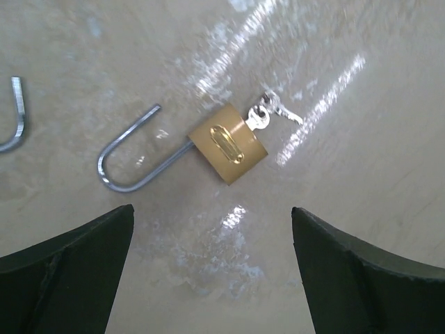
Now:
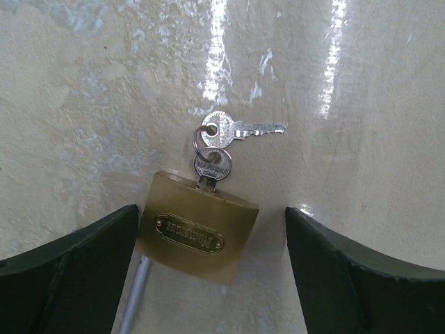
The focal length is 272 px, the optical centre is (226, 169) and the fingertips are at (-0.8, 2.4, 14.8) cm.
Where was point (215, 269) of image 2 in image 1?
[228, 171]
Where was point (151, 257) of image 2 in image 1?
[196, 144]
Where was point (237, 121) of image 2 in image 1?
[281, 104]
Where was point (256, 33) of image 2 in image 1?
[315, 66]
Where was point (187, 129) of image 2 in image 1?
[254, 91]
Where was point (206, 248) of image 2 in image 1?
[231, 157]
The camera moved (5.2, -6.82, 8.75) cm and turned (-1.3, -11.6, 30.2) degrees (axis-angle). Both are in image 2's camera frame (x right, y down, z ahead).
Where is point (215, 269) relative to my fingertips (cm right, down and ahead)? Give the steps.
Match in image 1: (228, 171)
Lens distortion: small
Without the rotation = (228, 171) rotated by (1.3, 11.6, -30.2) degrees = (280, 149)
Shift in y = 149 − 269 = -120 px
Pixels from centre = 149 − 169 = -20 px
Depth = (focal length × move down − pixels from centre × move ahead) / shift = (272 × (-6.82) − (-20) × 8.75) / (-120) = (-1855.04 − (-175)) / (-120) = -1680.04 / (-120) = 14.0 cm
Right of the camera = (x − centre x) × depth / focal length = (215 − 226) × 14.0 / 272 = -0.6 cm
Down from the camera = (y − centre y) × depth / focal length = (269 − 169) × 14.0 / 272 = 5.1 cm
From the fingertips = (right, down, depth) − fingertips = (-0.6, 5.1, 14.0) − (-0.8, 2.4, 14.8) = (0.2, 2.7, -0.8) cm
Between the fingers? maybe
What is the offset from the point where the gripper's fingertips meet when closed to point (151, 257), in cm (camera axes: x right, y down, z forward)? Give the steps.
Match in image 1: (196, 144)
Lens distortion: small
Without the rotation = (196, 144) rotated by (1.3, 11.6, -30.2) degrees = (239, 142)
Shift in y = 142 − 257 = -115 px
Pixels from centre = 142 − 169 = -27 px
Depth = (focal length × move down − pixels from centre × move ahead) / shift = (272 × (-6.82) − (-27) × 8.75) / (-115) = (-1855.04 − (-236.25)) / (-115) = -1618.79 / (-115) = 14.1 cm
Right of the camera = (x − centre x) × depth / focal length = (151 − 226) × 14.1 / 272 = -3.9 cm
Down from the camera = (y − centre y) × depth / focal length = (257 − 169) × 14.1 / 272 = 4.6 cm
From the fingertips = (right, down, depth) − fingertips = (-3.9, 4.6, 14.1) − (-0.8, 2.4, 14.8) = (-3.1, 2.2, -0.7) cm
Between the fingers? maybe
